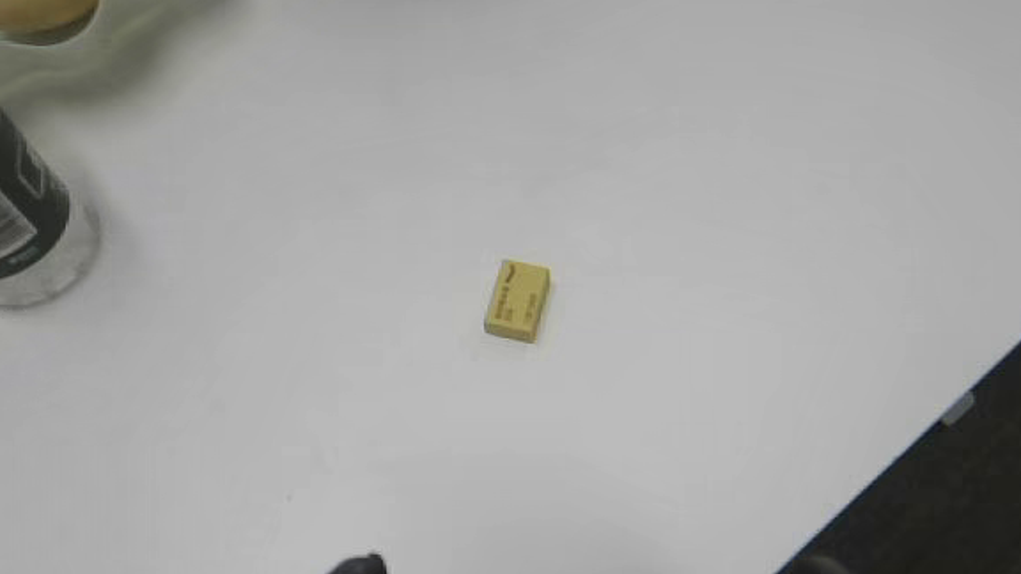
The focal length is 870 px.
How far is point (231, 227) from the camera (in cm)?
38.5
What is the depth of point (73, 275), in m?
0.359
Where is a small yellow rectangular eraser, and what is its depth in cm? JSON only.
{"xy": [520, 294], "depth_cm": 36.3}
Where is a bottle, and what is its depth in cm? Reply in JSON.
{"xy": [46, 231], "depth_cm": 33.4}
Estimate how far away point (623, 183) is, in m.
0.404
